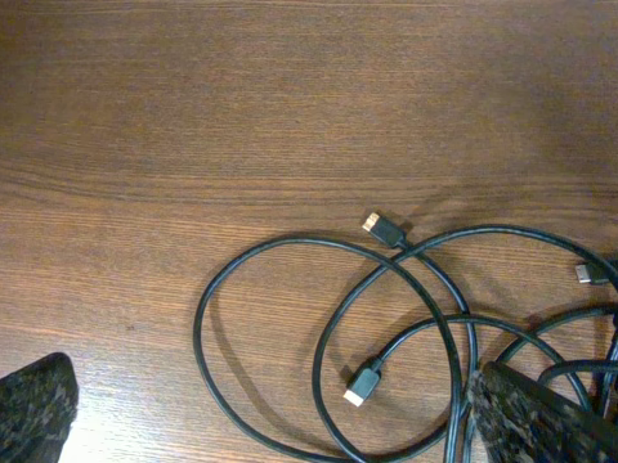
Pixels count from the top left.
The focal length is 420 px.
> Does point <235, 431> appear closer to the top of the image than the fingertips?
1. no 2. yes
1
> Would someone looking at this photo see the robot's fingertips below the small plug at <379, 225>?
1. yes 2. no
1
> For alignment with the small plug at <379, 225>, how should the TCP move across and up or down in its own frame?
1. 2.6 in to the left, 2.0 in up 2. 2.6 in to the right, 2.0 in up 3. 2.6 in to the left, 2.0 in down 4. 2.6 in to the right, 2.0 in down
4
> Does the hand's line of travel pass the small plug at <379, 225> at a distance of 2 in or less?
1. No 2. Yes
1
